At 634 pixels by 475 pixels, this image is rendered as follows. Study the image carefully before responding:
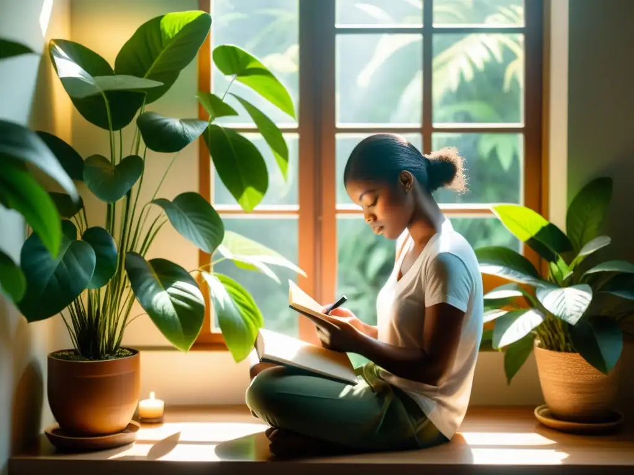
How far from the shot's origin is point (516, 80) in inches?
105

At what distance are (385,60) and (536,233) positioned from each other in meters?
0.87

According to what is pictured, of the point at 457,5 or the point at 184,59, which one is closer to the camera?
the point at 184,59

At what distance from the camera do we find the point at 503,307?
259cm

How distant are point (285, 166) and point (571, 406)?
1.21 meters

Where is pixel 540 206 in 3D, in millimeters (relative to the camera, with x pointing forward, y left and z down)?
(2678, -844, -118)

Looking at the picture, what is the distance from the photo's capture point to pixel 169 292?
1975 mm

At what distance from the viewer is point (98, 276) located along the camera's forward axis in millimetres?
1877

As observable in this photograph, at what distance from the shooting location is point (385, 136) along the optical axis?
2025 millimetres

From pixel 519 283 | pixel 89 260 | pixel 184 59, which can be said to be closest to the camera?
pixel 89 260

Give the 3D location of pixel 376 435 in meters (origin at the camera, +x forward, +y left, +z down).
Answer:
(1.99, -0.17, 0.55)

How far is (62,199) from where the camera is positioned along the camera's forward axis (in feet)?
6.81

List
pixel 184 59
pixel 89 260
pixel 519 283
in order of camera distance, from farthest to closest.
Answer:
pixel 519 283, pixel 184 59, pixel 89 260

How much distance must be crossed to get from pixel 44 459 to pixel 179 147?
962 mm

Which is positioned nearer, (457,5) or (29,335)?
(29,335)

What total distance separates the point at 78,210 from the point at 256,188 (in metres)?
0.54

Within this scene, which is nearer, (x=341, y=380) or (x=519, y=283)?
(x=341, y=380)

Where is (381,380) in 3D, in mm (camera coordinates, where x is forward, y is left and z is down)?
(2080, -190, 421)

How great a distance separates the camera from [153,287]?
197 cm

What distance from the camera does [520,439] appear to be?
7.24 feet

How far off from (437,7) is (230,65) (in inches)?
34.9

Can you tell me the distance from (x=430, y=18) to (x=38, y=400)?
1.91 metres

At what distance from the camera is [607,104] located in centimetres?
250
